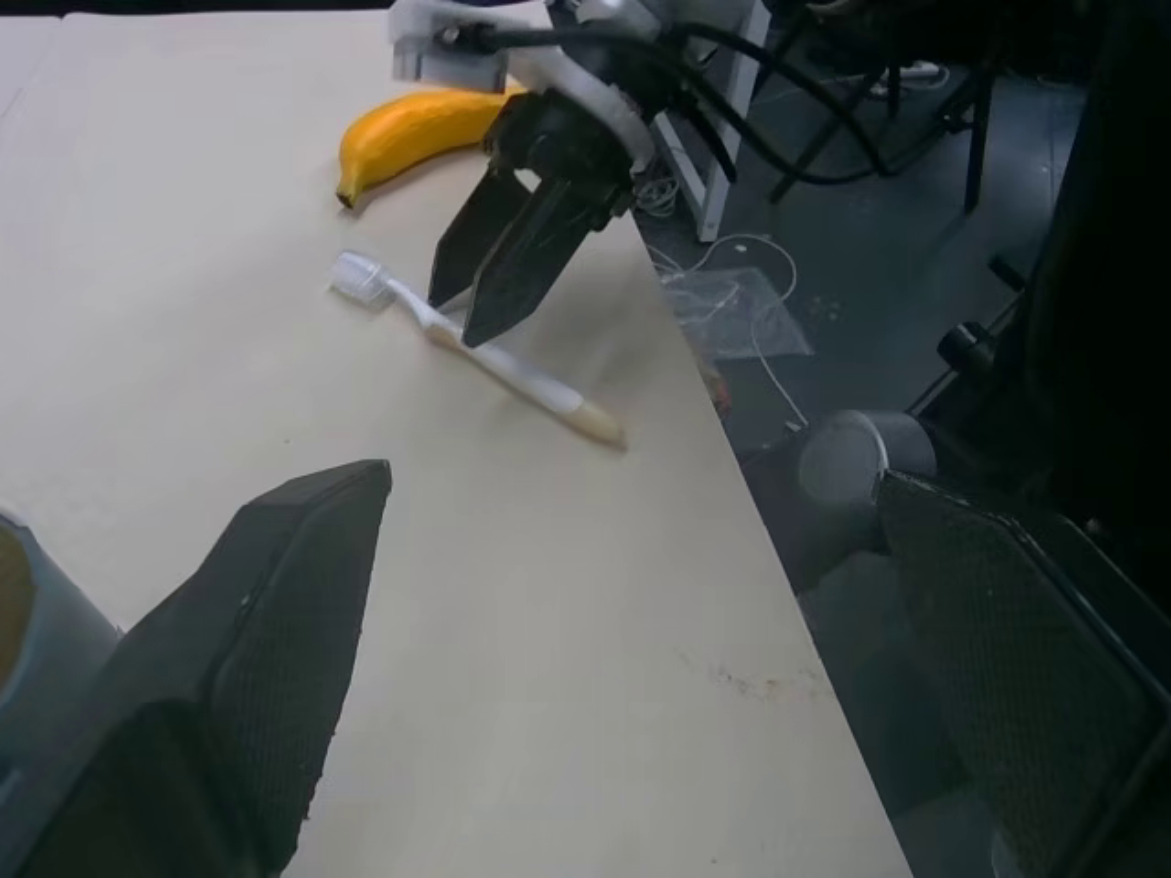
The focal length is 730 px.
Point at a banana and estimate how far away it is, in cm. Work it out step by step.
Pixel: (416, 127)
Opposite edges: (402, 98), (433, 156)
Span in pixels = √((433 − 402)² + (156 − 98)²) = 66 px
Real span ≈ 3.5 cm
Depth = focal length × real span / span in pixels = 730 × 3.5 / 66 = 38.7 cm
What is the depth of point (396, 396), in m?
0.308
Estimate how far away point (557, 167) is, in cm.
26.3
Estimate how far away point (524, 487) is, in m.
0.281
